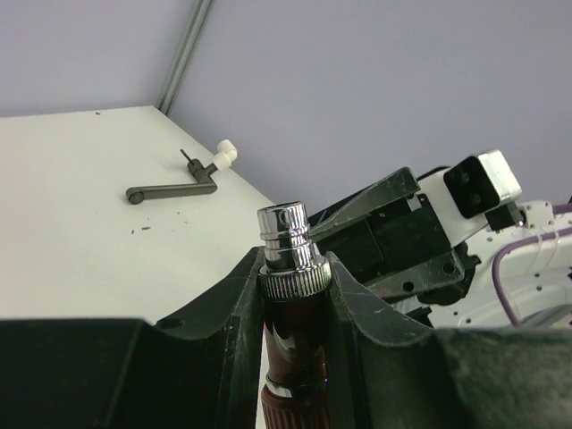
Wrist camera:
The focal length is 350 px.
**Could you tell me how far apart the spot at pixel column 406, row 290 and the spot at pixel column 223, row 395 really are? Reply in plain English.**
The Euclidean distance from the spot at pixel column 406, row 290 to the spot at pixel column 223, row 395 measures 21.0 cm.

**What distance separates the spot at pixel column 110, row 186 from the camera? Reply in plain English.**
The estimated depth of the spot at pixel column 110, row 186 from the camera is 60.0 cm.

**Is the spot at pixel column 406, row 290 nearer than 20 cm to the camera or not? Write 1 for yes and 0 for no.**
0

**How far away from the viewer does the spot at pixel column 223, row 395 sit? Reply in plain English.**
The spot at pixel column 223, row 395 appears at a camera distance of 6.7 cm.

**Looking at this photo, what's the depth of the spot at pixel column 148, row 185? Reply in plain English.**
Measured from the camera, the spot at pixel column 148, row 185 is 65.7 cm away.

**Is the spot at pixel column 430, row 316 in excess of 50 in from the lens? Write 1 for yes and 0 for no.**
0

